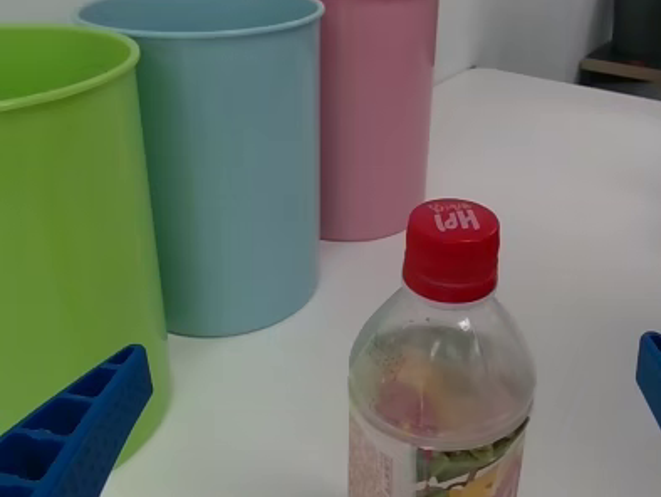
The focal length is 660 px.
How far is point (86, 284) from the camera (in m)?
0.320
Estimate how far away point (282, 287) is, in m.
0.484
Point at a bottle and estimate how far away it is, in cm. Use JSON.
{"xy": [440, 400], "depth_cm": 21.0}
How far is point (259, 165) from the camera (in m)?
0.431
